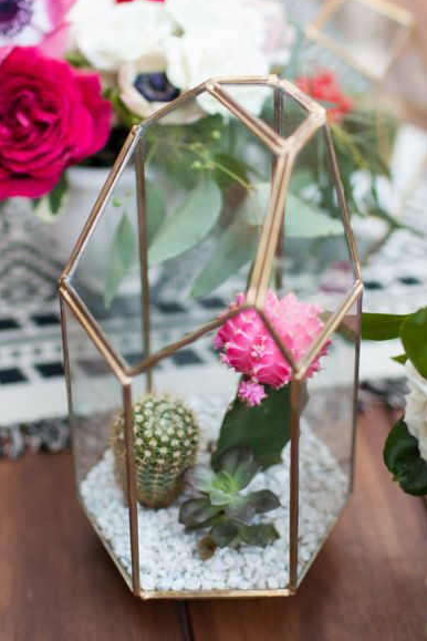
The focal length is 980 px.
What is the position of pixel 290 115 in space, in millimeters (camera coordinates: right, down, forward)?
(46, -123, 588)

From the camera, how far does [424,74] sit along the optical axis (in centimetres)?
105

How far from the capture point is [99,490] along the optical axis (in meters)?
0.67

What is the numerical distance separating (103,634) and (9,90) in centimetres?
37

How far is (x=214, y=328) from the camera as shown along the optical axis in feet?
1.68

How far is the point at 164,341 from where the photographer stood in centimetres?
83

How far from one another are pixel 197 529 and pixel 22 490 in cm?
16

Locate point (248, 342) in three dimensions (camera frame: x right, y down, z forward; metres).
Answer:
(0.02, 0.01, 0.57)

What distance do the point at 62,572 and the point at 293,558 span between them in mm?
168

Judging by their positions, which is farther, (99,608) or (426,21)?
(426,21)

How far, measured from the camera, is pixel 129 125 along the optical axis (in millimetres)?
767

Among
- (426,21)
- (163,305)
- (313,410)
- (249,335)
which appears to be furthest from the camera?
(426,21)

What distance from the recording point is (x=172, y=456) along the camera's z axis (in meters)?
0.61

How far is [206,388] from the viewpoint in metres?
0.78

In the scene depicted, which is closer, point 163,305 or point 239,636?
point 239,636

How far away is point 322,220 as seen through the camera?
0.69 m

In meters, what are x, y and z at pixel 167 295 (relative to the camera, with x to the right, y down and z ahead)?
(-0.04, -0.02, 0.83)

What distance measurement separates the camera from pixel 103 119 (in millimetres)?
701

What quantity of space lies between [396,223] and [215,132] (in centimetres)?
26

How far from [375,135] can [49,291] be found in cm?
33

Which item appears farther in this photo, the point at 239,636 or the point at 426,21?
the point at 426,21

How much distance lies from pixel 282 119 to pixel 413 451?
0.21 meters

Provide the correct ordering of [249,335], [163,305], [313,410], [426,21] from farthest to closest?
[426,21], [163,305], [313,410], [249,335]
